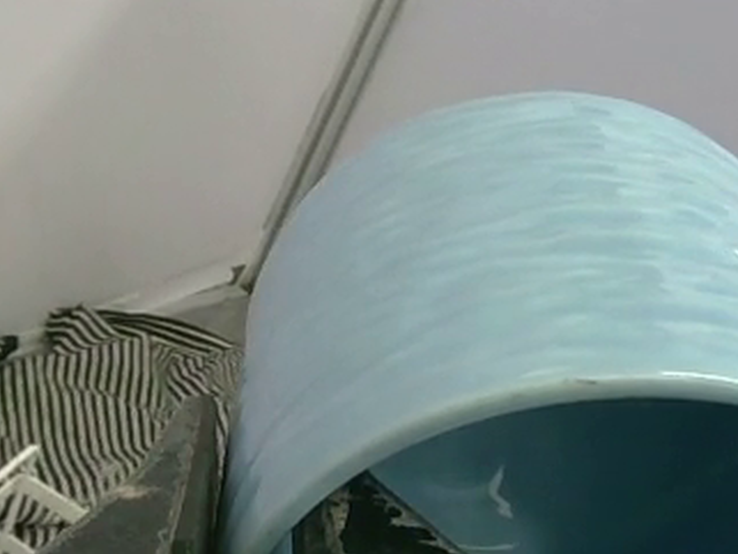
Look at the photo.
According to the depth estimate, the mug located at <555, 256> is 4 inches from the camera.
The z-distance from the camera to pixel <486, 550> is 6 inches.
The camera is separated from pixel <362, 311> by 4 inches.
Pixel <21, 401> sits 27 inches from the camera.
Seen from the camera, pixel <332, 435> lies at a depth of 4 inches.
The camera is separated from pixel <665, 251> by 4 inches.
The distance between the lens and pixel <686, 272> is 4 inches.
